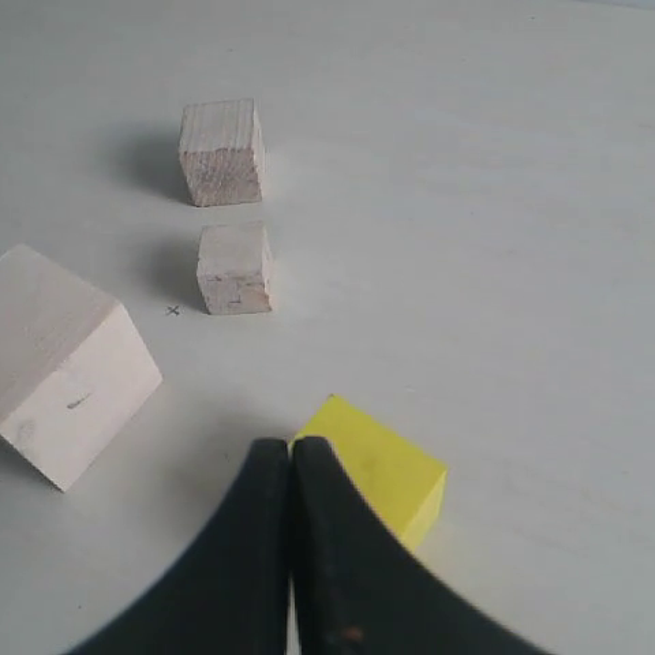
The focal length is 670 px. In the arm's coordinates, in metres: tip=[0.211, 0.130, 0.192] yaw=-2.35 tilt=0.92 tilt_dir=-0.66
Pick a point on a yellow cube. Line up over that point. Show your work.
Yellow cube: at (386, 468)
Going straight down, the gripper lands at: (346, 629)
Error right in the image ≈ 0.022 m
Error up in the image ≈ 0.054 m
Image right, in the arm's axes = (cos(yaw), sin(yaw)) = (cos(-2.35), sin(-2.35)) = (-0.703, -0.711)
Image up, in the arm's axes = (-sin(yaw), cos(yaw)) = (0.711, -0.703)
Move = error right * image right + error up * image up = 0.022 * (-0.703, -0.711) + 0.054 * (0.711, -0.703) = (0.023, -0.054) m
Goal = tip + move = (0.211, 0.130) + (0.023, -0.054) = (0.234, 0.076) m
Length of the move = sqrt(0.023^2 + (-0.054)^2) = 0.059 m
Lined up before the move (within 0.02 m)? 0.059 >= 0.02, so no
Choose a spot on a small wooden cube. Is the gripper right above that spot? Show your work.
Small wooden cube: at (221, 152)
Going straight down, the gripper lands at: (346, 629)
Error right in the image ≈ -0.066 m
Error up in the image ≈ 0.271 m
Image right, in the arm's axes = (cos(yaw), sin(yaw)) = (cos(-2.35), sin(-2.35)) = (-0.703, -0.711)
Image up, in the arm's axes = (-sin(yaw), cos(yaw)) = (0.711, -0.703)
Move = error right * image right + error up * image up = -0.066 * (-0.703, -0.711) + 0.271 * (0.711, -0.703) = (0.239, -0.144) m
Goal = tip + move = (0.211, 0.130) + (0.239, -0.144) = (0.450, -0.014) m
Length of the move = sqrt(0.239^2 + (-0.144)^2) = 0.279 m
Lined up (within 0.02 m)? 0.279 >= 0.02, so no
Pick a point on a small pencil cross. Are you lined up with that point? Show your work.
Small pencil cross: at (172, 310)
Going straight down, the gripper lands at: (346, 629)
Error right in the image ≈ -0.101 m
Error up in the image ≈ 0.181 m
Image right, in the arm's axes = (cos(yaw), sin(yaw)) = (cos(-2.35), sin(-2.35)) = (-0.703, -0.711)
Image up, in the arm's axes = (-sin(yaw), cos(yaw)) = (0.711, -0.703)
Move = error right * image right + error up * image up = -0.101 * (-0.703, -0.711) + 0.181 * (0.711, -0.703) = (0.200, -0.055) m
Goal = tip + move = (0.211, 0.130) + (0.200, -0.055) = (0.411, 0.075) m
Length of the move = sqrt(0.200^2 + (-0.055)^2) = 0.207 m
Lined up (within 0.02 m)? 0.207 >= 0.02, so no
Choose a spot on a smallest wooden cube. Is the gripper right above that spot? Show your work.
Smallest wooden cube: at (235, 269)
Going straight down, the gripper lands at: (346, 629)
Error right in the image ≈ -0.055 m
Error up in the image ≈ 0.183 m
Image right, in the arm's axes = (cos(yaw), sin(yaw)) = (cos(-2.35), sin(-2.35)) = (-0.703, -0.711)
Image up, in the arm's axes = (-sin(yaw), cos(yaw)) = (0.711, -0.703)
Move = error right * image right + error up * image up = -0.055 * (-0.703, -0.711) + 0.183 * (0.711, -0.703) = (0.169, -0.090) m
Goal = tip + move = (0.211, 0.130) + (0.169, -0.090) = (0.380, 0.040) m
Length of the move = sqrt(0.169^2 + (-0.090)^2) = 0.191 m
Lined up (within 0.02 m)? 0.191 >= 0.02, so no
